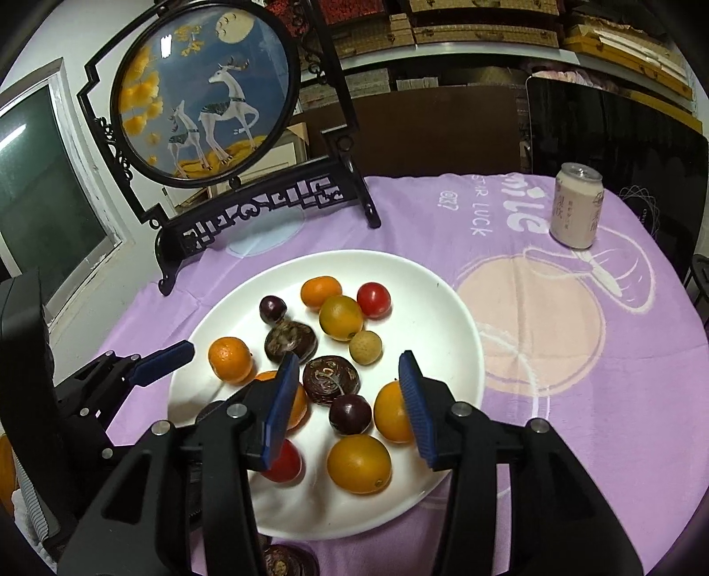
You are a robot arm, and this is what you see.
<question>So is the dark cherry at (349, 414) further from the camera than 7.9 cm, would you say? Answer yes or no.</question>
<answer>Yes.</answer>
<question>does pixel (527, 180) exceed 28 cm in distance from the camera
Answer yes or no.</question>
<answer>Yes.</answer>
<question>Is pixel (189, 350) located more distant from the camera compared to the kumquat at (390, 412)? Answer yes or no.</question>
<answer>Yes.</answer>
